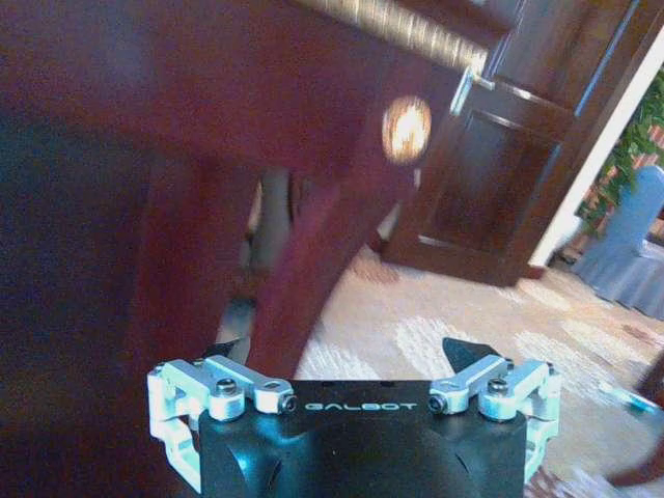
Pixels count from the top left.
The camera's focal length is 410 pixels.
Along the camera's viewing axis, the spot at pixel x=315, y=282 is 410 mm out.
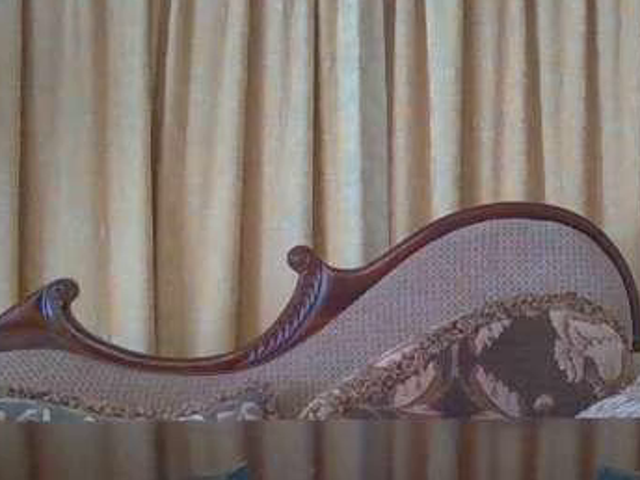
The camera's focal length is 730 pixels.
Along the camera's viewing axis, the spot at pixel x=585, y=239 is 1692 mm out.
